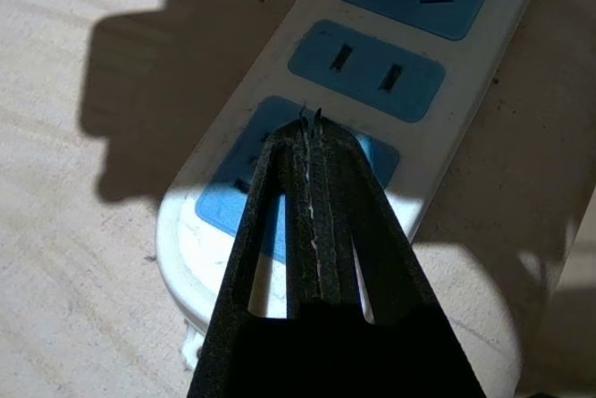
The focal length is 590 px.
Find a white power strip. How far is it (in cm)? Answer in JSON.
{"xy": [196, 244], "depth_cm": 13.2}
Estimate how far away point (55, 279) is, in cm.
16.8
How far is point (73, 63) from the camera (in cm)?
19.9
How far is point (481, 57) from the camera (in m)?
0.149
